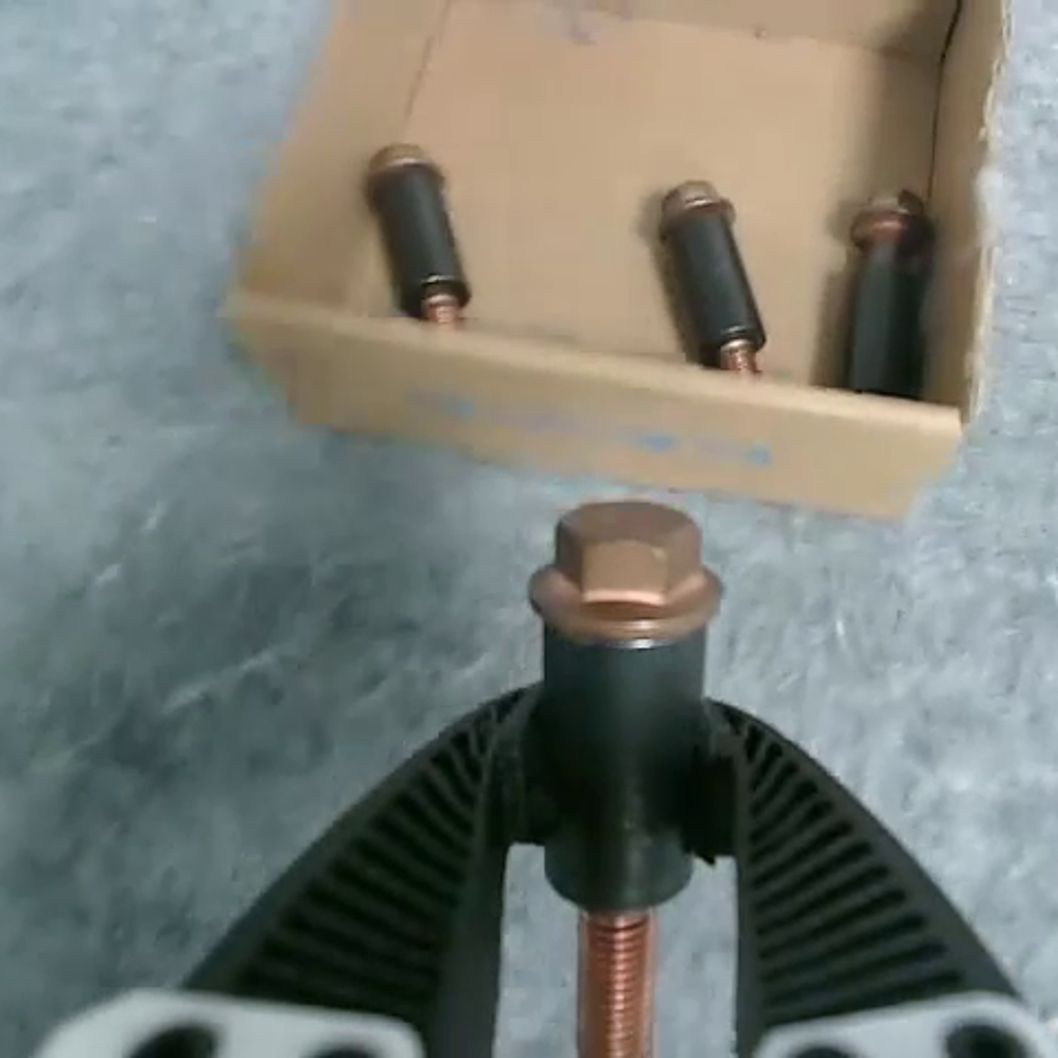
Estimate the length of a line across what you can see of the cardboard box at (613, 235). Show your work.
Real size ≈ 15.8 cm
Edge pixels: (256, 211), (988, 261)
Apparent size = sqrt((988 - 256)^2 + (261 - 211)^2) = 734 px
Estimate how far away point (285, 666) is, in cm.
22.6
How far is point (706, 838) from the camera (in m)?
0.116
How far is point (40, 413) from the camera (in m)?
0.249
